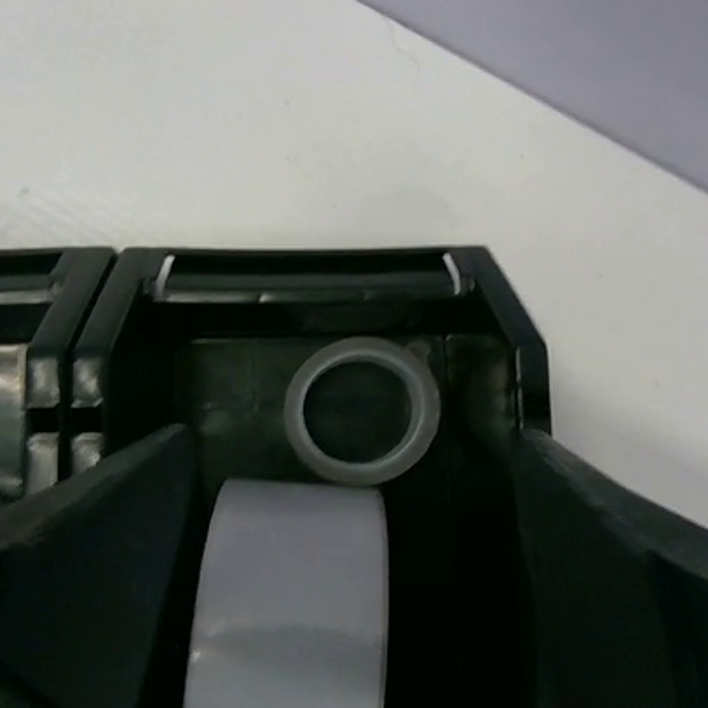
Prompt: left or right for the beige-silver tape roll at (288, 632)
Response: left

